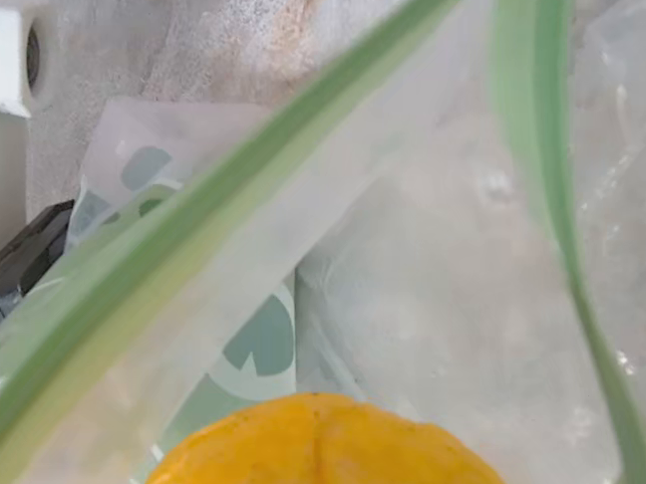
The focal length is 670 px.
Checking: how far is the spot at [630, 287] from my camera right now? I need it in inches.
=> Close to 6.3 inches.
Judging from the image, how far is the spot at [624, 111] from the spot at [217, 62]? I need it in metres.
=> Straight line: 0.183 metres.
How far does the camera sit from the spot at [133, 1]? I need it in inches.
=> 14.2 inches from the camera.
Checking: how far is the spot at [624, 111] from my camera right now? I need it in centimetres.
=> It's 16.5 centimetres away.
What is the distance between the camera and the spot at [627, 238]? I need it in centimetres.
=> That's 16.2 centimetres.
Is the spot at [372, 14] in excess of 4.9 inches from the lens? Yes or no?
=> Yes.
